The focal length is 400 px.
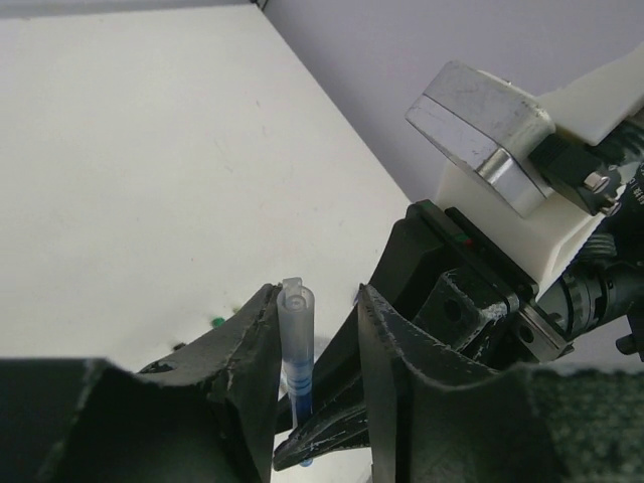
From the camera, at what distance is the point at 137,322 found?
41.0 cm

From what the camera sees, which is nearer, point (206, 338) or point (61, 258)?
point (206, 338)

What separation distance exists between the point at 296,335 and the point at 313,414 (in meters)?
0.057

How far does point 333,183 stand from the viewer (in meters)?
0.652

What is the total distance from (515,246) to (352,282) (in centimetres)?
44.9

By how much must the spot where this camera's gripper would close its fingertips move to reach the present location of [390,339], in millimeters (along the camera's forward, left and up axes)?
(-57, -16, -4)

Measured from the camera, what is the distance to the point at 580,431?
0.030 meters

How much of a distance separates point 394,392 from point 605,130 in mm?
83

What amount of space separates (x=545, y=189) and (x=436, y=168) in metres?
0.635

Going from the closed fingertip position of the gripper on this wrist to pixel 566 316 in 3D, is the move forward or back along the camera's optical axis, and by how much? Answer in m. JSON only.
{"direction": "forward", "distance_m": 0.025}

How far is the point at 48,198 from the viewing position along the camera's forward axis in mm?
415

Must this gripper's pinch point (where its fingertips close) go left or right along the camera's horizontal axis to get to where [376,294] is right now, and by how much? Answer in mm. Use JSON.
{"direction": "right", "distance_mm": 18}

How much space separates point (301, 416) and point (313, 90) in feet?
2.181

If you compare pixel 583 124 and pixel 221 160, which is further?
pixel 221 160

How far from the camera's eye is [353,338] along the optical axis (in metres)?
0.172

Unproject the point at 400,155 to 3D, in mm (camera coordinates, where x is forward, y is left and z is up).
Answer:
(752, -150, 172)

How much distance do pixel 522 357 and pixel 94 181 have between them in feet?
1.527

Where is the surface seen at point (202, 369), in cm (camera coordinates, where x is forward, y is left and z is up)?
(7.1, 2.1, -2.2)

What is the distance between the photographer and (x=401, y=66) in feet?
2.228

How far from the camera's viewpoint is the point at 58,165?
434mm

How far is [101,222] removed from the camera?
0.433 m

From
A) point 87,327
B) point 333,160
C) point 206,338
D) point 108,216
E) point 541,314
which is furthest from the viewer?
point 333,160

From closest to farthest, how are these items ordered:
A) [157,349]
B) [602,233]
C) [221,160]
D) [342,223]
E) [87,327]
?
[602,233], [87,327], [157,349], [221,160], [342,223]

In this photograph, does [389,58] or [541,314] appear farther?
[389,58]

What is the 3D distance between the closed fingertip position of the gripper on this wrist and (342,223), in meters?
0.478

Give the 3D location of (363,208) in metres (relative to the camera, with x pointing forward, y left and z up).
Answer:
(0.664, -0.069, 0.062)

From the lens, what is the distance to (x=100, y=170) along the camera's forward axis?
0.456m
